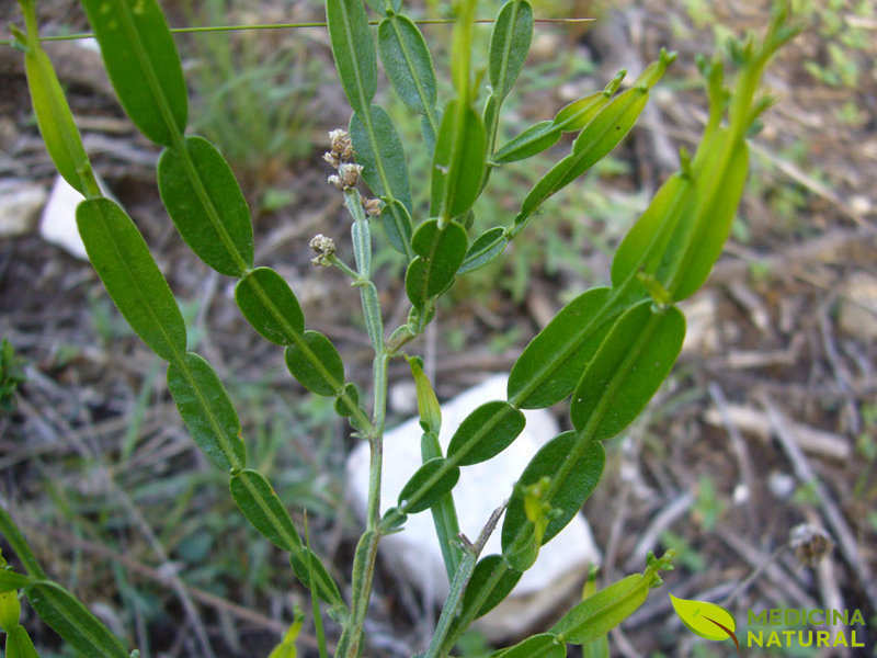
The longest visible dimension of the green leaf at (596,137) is 4 cm.
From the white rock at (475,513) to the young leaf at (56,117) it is 31 cm.
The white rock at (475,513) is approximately 10 cm in width.
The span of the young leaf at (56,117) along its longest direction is 3 cm.
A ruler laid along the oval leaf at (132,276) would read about 3 cm.
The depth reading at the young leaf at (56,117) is 17 cm.
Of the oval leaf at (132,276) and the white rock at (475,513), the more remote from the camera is the white rock.
